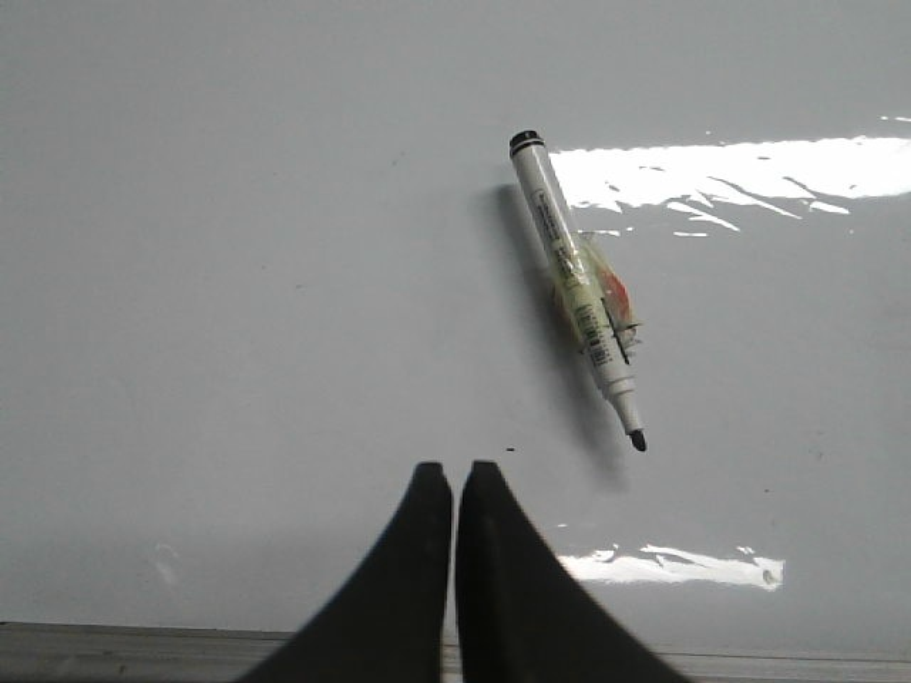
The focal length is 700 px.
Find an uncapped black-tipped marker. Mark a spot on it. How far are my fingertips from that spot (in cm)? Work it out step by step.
Where the fingertips would meet: pixel (454, 512), depth ≈ 11.6 cm
Uncapped black-tipped marker: pixel (572, 285), depth ≈ 26.9 cm
Ahead = object depth − fingertip depth = 26.9 − 11.6 = 15.3 cm
Right of the fingertips ≈ 4.5 cm
Down from the fingertips ≈ -4.4 cm
Straight-line distance = √(ahead² + right² + down²) = √(15.3² + 4.5² + (-4.4)²) = 16.5 cm
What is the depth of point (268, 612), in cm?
25.2
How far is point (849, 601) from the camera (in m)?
0.255
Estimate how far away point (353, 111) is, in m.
0.322
